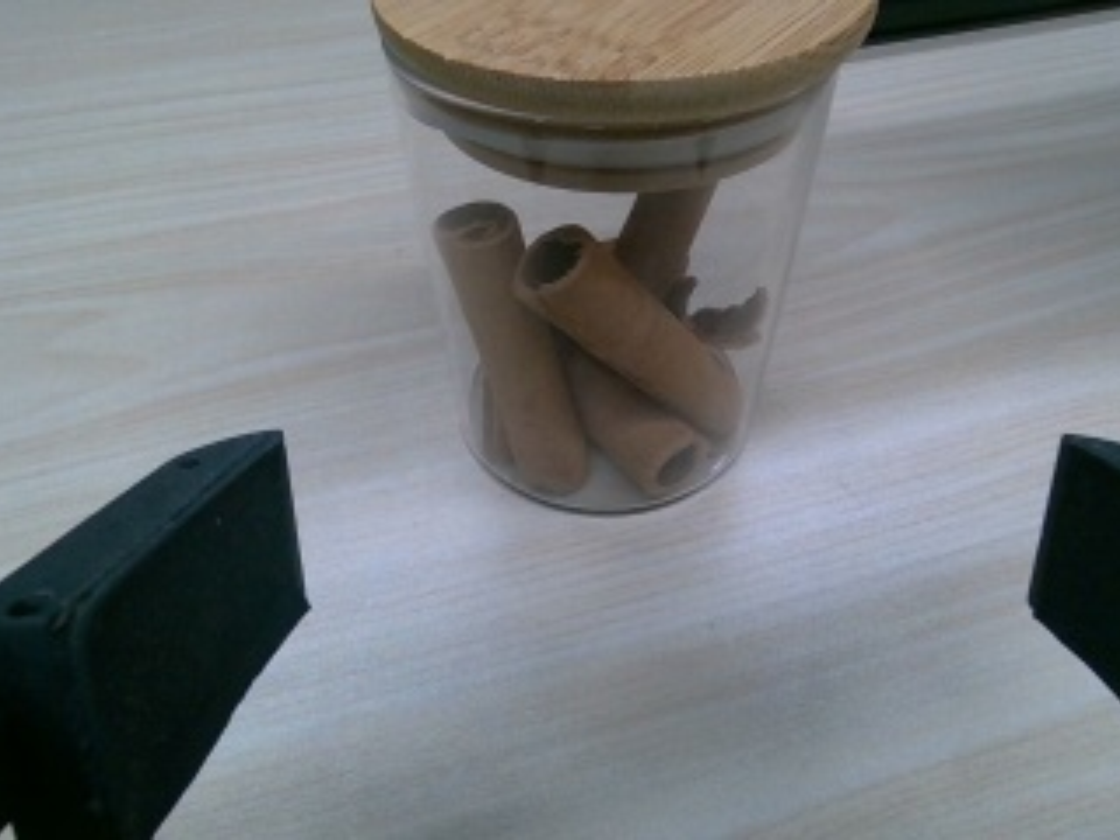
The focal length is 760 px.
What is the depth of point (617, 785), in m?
0.122
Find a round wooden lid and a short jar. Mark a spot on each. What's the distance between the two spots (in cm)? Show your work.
Round wooden lid: pixel (649, 64), depth ≈ 8.4 cm
Short jar: pixel (614, 120), depth ≈ 8.6 cm
Offset across the image ≈ 0.7 cm
Depth offset = 8.6 − 8.4 = 0.2 cm
Straight-line distance = √(offset across the image² + depth offset²) = √(0.7² + 0.2²) = 0.7 cm
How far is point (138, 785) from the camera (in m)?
0.063
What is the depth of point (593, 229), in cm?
10.0
